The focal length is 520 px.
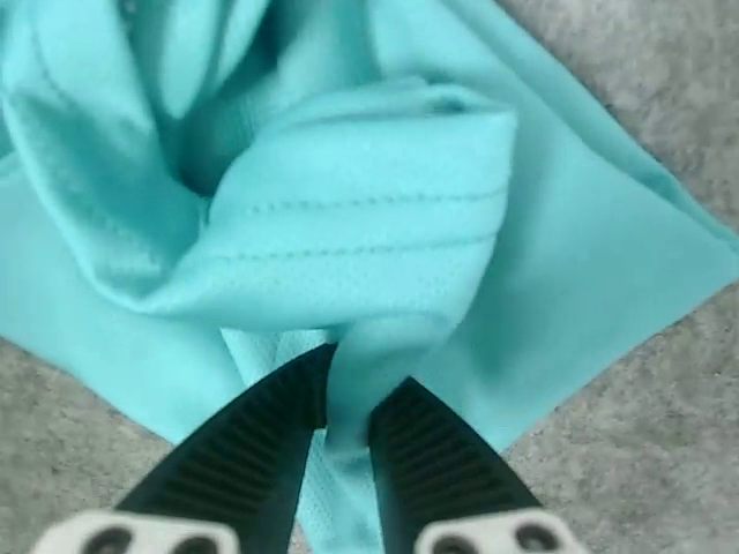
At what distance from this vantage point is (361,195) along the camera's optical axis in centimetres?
9.7

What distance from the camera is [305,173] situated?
0.318 feet

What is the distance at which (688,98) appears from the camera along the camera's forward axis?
11.4 centimetres

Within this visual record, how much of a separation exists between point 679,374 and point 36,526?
0.695ft

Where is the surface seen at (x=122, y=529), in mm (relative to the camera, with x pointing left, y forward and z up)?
(35, 71, -34)

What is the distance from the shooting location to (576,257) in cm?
12.3

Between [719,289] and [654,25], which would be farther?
[719,289]

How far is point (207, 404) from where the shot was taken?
14.3cm

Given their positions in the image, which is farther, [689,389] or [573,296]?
[689,389]

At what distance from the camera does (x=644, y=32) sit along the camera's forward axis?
108 mm

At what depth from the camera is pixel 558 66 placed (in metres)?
0.110

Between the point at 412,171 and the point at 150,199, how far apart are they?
2.25 inches

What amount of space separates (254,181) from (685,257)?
97 mm

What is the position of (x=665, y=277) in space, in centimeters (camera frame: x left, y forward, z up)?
(-6.7, 12.2, 0.0)

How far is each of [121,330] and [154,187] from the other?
45 millimetres

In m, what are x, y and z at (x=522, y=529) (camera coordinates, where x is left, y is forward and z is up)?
(-0.020, 0.074, -0.036)

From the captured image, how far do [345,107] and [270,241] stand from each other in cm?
2.9

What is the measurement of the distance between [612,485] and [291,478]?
115 millimetres

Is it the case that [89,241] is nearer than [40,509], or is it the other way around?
[89,241]

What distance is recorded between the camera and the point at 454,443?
0.097 metres

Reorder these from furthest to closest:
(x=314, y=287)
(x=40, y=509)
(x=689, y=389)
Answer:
(x=40, y=509)
(x=689, y=389)
(x=314, y=287)

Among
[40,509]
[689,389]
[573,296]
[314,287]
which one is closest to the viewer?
[314,287]

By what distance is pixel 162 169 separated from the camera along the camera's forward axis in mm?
112
